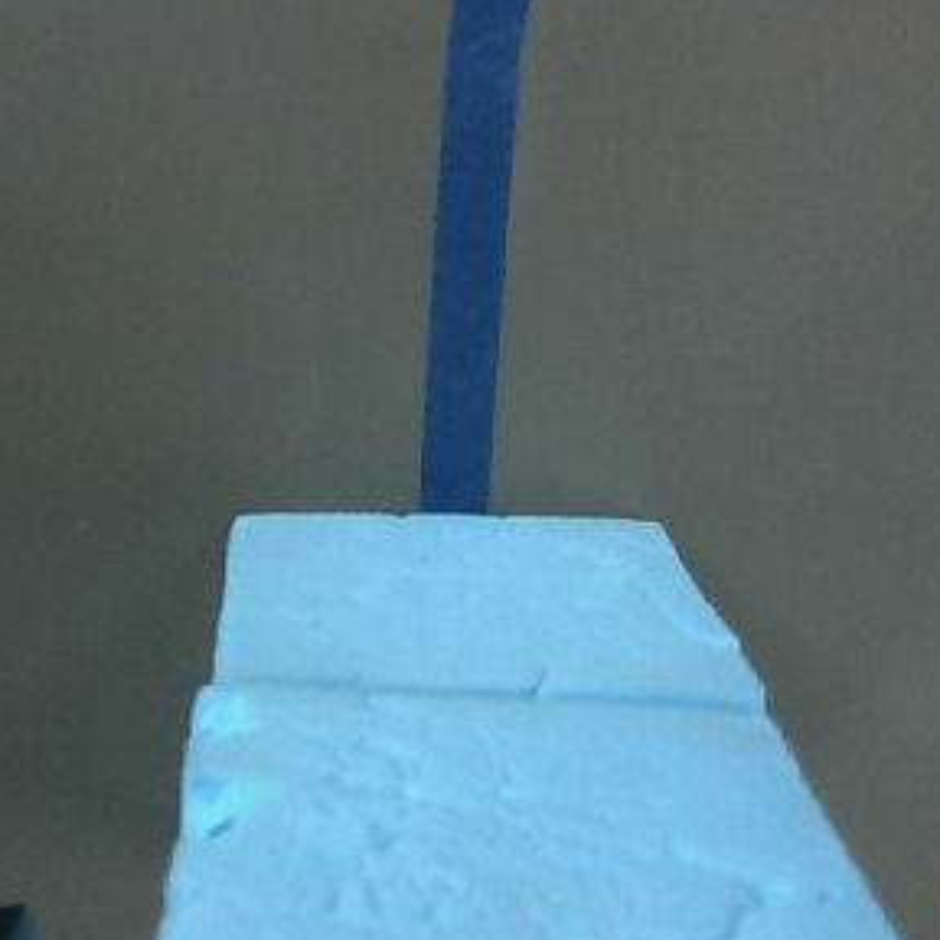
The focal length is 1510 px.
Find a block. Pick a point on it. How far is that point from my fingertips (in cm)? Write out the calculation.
Where the fingertips would meet: at (485, 934), depth ≈ 16.0 cm
Block: at (484, 605), depth ≈ 18.2 cm
Ahead = object depth − fingertip depth = 18.2 − 16.0 = 2.2 cm
Right of the fingertips ≈ 0.2 cm
Down from the fingertips ≈ -3.2 cm
Distance = √(ahead² + right² + down²) = √(2.2² + 0.2² + (-3.2)²) = 3.9 cm
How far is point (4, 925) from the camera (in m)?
0.14
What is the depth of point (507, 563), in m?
0.20
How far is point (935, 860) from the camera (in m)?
0.23
